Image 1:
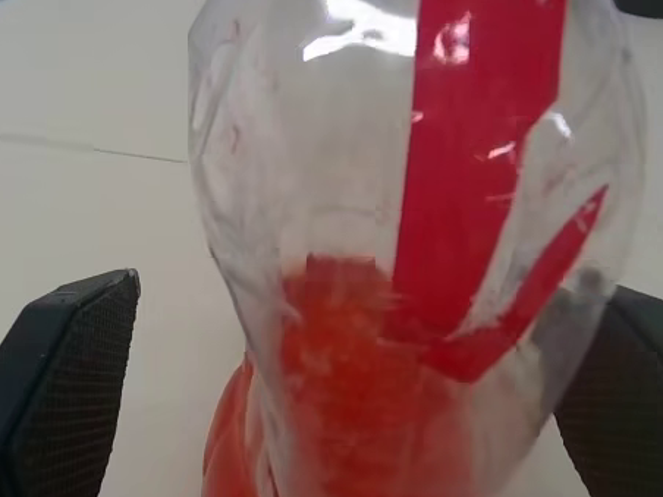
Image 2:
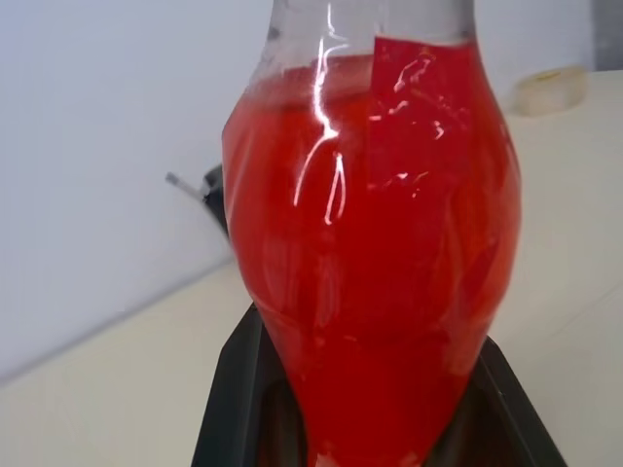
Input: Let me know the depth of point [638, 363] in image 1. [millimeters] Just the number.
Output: 76
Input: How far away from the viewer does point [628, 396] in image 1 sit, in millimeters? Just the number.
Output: 77
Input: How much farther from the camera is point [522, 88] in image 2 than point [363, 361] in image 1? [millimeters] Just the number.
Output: 649
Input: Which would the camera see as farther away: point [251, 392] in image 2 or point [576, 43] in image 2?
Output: point [576, 43] in image 2
